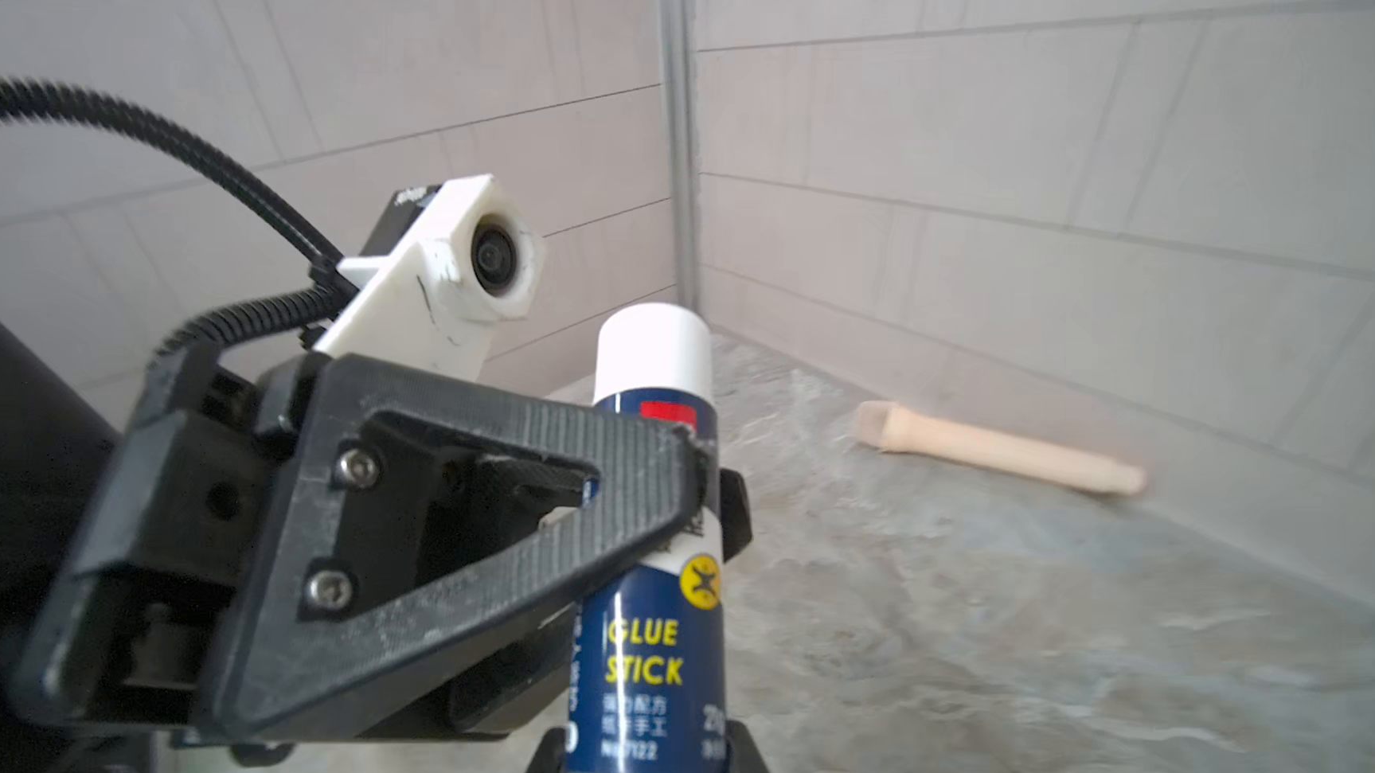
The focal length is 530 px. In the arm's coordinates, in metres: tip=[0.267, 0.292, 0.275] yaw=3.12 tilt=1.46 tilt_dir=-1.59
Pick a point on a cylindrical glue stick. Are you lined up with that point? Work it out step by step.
Cylindrical glue stick: pixel (651, 663)
Going straight down, the gripper lands at: (625, 757)
Error right in the image ≈ 0.005 m
Error up in the image ≈ -0.003 m
Image right, in the arm's axes = (cos(yaw), sin(yaw)) = (cos(3.12), sin(3.12)) = (-1.000, 0.022)
Image up, in the arm's axes = (-sin(yaw), cos(yaw)) = (-0.022, -1.000)
Move = error right × image right + error up × image up = 0.005 × (-1.000, 0.022) + (-0.003) × (-0.022, -1.000) = (-0.005, 0.003) m
New position = tip + move = (0.267, 0.292) + (-0.005, 0.003) = (0.262, 0.295) m
Length of the move = √((-0.005)² + 0.003²) = 0.006 m
Lined up (within 0.02 m)? 0.006 < 0.02, so yes
